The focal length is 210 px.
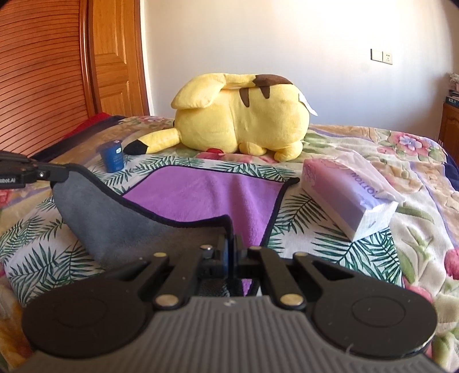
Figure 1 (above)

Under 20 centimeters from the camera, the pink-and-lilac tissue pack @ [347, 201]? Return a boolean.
false
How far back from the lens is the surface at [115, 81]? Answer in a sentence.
It's roughly 133.4 centimeters from the lens.
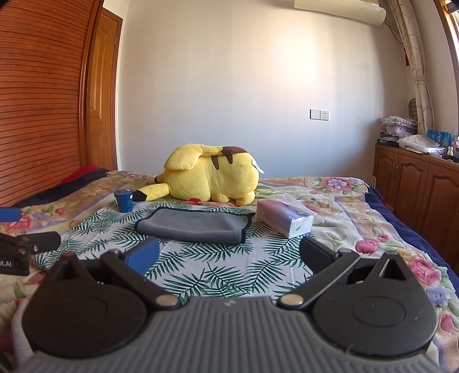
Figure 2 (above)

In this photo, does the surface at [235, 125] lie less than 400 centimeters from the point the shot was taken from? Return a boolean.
true
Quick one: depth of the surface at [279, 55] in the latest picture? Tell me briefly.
150.7 centimeters, roughly.
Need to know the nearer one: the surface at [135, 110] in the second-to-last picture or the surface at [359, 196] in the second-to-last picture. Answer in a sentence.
The nearer one is the surface at [359, 196] in the second-to-last picture.
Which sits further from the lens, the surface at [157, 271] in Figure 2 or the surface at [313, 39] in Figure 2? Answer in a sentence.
The surface at [313, 39] in Figure 2 is deeper.
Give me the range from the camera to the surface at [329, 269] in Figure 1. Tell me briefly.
Around 7.1 centimeters.
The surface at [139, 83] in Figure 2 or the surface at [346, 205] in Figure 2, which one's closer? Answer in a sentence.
The surface at [346, 205] in Figure 2 is nearer.
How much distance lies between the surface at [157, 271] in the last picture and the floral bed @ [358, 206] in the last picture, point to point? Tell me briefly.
About 77.7 centimeters, straight-line.
